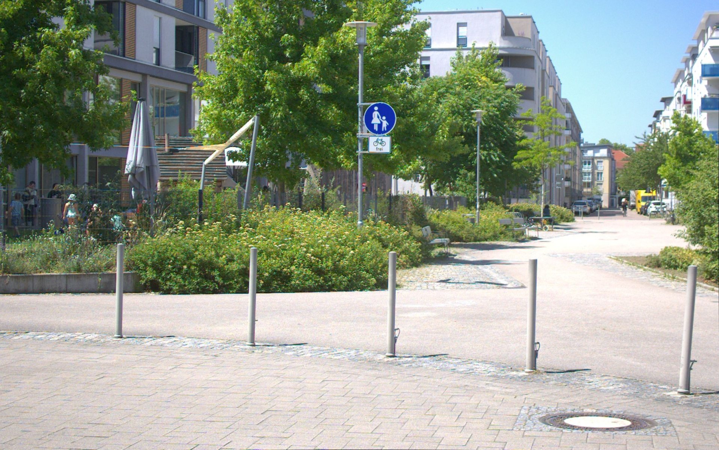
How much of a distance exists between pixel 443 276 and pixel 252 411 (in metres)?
16.1

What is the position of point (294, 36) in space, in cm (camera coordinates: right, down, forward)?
(-149, -437, 3067)

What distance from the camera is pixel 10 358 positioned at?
38.7ft

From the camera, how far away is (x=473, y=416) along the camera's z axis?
350 inches

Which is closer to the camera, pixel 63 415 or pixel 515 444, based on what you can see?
pixel 515 444

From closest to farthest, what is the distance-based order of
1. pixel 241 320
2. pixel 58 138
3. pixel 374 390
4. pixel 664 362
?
pixel 374 390
pixel 664 362
pixel 241 320
pixel 58 138

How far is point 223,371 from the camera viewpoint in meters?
11.2

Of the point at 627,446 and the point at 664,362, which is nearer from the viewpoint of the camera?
the point at 627,446

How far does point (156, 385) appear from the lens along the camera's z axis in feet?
33.9

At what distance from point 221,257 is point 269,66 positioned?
1105 centimetres

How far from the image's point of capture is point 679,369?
11335 millimetres

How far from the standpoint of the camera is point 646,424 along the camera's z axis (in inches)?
346

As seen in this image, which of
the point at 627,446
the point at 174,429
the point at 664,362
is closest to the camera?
the point at 627,446

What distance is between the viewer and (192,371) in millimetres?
11025

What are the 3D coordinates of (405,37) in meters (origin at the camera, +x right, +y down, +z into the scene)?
(1.53, -5.72, 40.41)

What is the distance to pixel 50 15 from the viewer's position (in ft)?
76.5

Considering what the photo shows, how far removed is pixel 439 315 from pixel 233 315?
100 inches

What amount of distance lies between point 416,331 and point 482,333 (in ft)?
2.38

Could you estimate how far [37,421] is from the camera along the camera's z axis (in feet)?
28.3

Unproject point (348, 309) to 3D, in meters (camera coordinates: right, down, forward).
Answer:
(-0.11, 1.14, 16.50)

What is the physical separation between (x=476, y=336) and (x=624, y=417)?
471 cm

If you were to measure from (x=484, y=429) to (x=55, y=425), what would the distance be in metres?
2.85

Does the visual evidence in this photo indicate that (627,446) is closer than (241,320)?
Yes
